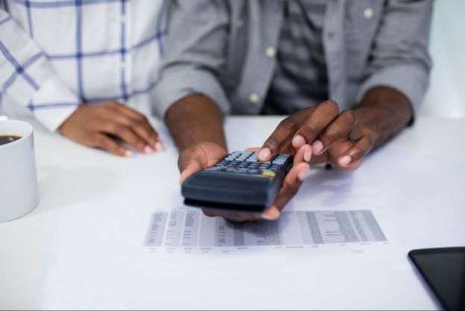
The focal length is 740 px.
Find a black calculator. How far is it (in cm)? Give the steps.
Pixel: (238, 183)
Edge pixels: (182, 195), (290, 169)
Size in pixels = √((290 − 182)² + (195 − 169)²) = 111 px
True size ≈ 11.5 cm
Depth = focal length × true size ÷ size in pixels = 740 × 11.5 ÷ 111 = 76.7 cm
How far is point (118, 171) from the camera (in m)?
0.965
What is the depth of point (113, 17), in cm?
111.5
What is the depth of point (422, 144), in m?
1.042
